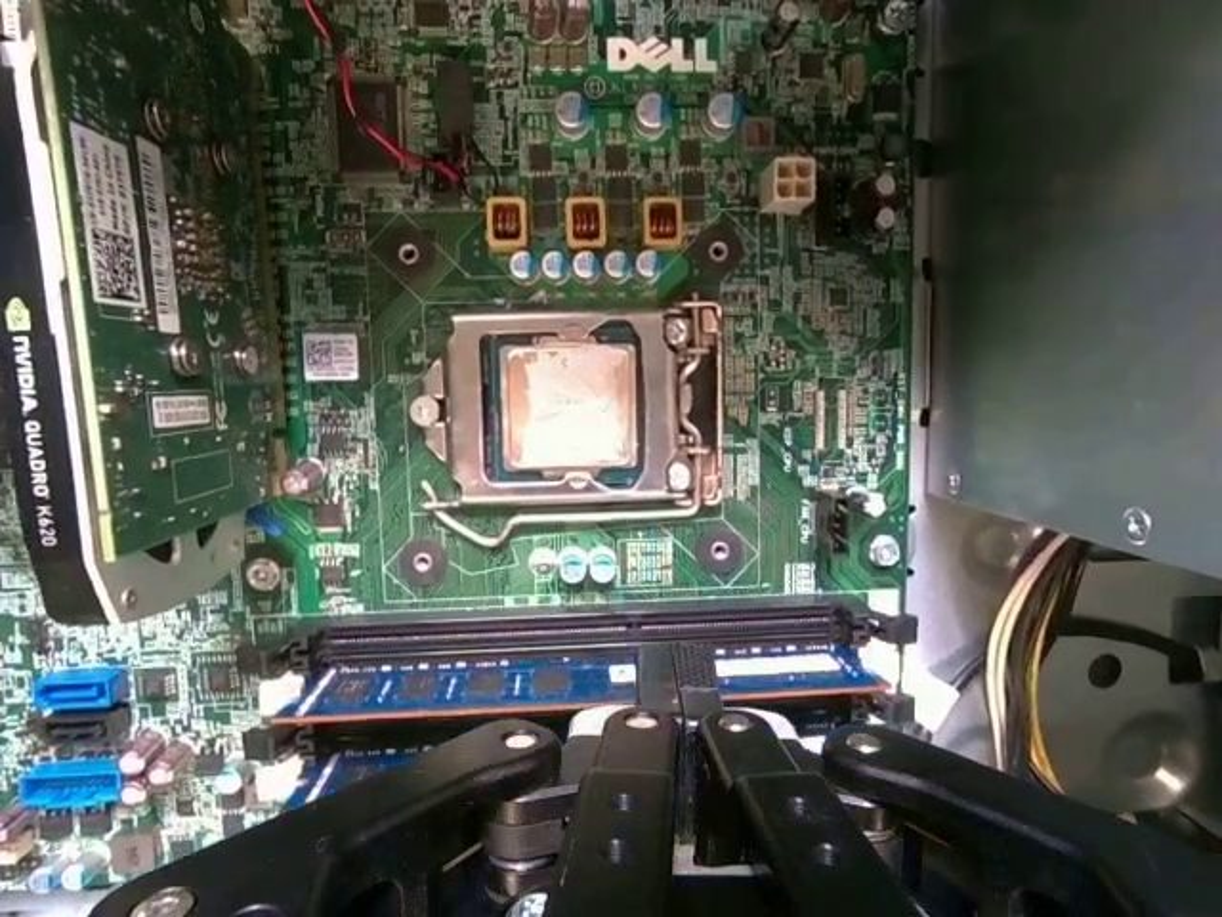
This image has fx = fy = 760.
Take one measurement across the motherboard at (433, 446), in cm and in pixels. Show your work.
Physical span ~ 17.5 cm
Edge pixels: (83, 446), (905, 446)
Span in the image = 905 - 83 = 822 px
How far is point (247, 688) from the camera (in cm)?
18.8
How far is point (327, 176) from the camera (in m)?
0.177
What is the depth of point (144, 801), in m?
0.188
